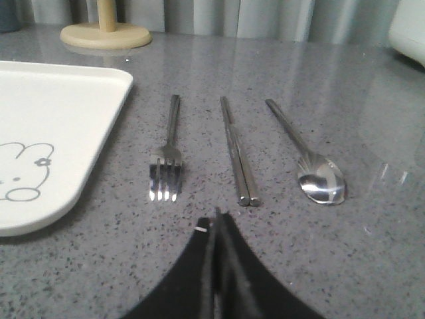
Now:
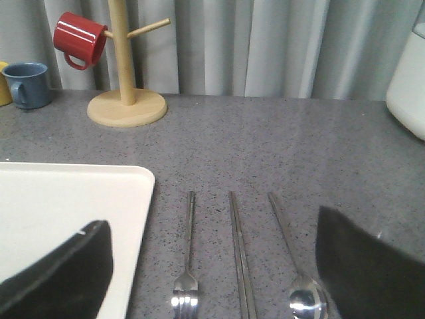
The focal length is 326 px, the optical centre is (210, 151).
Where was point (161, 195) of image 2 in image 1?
[141, 97]
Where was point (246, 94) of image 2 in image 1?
[238, 36]
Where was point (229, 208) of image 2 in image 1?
[221, 109]
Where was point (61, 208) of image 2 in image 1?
[17, 99]
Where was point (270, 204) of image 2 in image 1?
[268, 108]
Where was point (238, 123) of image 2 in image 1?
[230, 53]
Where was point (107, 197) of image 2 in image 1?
[75, 94]
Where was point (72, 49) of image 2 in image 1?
out of view
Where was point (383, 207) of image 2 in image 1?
[397, 114]
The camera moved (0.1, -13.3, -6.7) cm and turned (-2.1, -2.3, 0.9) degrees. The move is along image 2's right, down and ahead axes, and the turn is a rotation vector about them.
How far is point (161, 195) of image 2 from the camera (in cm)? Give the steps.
Same point in image 1: (141, 97)
Lens distortion: small
Corrected for the turn = (141, 97) rotated by (2.1, 2.3, -0.9) degrees = (153, 86)
Disparity in y = 86 - 195 = -109 px
Pixels from centre = 86 - 151 = -65 px
Depth = (focal length * move down - pixels from centre * move ahead) / disparity = (326 * (-13.3) - (-65) * (-6.7)) / (-109) = (-4335.8 - 435.5) / (-109) = -4771.3 / (-109) = 43.8 cm
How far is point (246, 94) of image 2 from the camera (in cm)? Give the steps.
Same point in image 1: (238, 36)
Lens distortion: small
Corrected for the turn = (238, 36) rotated by (2.1, 2.3, -0.9) degrees = (250, 21)
Disparity in y = 21 - 94 = -73 px
Pixels from centre = 21 - 151 = -130 px
Depth = (focal length * move down - pixels from centre * move ahead) / disparity = (326 * (-13.3) - (-130) * (-6.7)) / (-73) = (-4335.8 - 871) / (-73) = -5206.8 / (-73) = 71.3 cm
